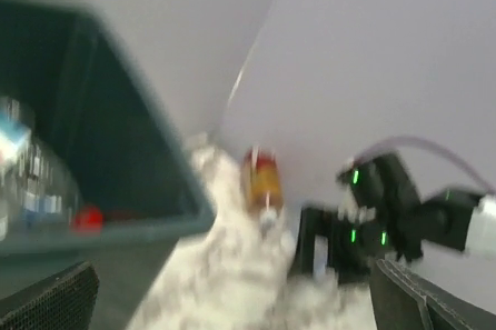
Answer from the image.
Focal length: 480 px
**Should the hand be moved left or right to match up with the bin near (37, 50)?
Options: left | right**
left

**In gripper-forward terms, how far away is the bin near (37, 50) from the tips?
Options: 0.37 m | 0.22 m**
0.37 m

